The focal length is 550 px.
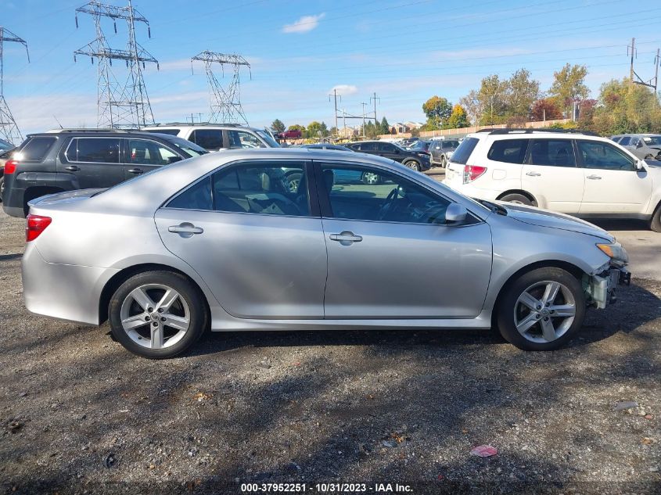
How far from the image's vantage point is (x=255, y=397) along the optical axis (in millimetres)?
3691

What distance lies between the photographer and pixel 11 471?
289cm

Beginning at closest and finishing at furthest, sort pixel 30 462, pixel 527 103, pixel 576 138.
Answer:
pixel 30 462 < pixel 576 138 < pixel 527 103

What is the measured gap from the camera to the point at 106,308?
429 centimetres

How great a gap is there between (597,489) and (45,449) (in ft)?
9.71

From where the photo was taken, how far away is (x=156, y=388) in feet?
12.6

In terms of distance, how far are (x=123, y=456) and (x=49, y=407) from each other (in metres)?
0.88

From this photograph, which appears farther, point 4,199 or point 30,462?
point 4,199

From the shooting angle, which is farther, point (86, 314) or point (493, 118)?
point (493, 118)

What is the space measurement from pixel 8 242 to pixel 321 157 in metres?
7.22

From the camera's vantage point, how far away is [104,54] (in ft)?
148

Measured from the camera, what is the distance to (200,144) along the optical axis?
1414 cm

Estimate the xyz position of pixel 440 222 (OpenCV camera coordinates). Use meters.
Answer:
(0.85, -0.19, 4.27)

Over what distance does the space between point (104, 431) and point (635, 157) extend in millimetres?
9259

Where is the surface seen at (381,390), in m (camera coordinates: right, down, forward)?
(0.35, 0.98, 3.77)

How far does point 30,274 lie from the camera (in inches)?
168

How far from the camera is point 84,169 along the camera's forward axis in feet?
30.3

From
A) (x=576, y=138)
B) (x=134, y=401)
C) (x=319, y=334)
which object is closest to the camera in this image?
(x=134, y=401)

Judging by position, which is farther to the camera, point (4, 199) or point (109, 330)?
point (4, 199)

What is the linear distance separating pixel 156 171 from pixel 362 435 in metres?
2.65

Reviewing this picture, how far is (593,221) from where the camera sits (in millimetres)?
10469

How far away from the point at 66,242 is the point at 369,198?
2.35 meters

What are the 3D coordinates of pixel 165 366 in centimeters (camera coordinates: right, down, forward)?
(-125, 90, 418)
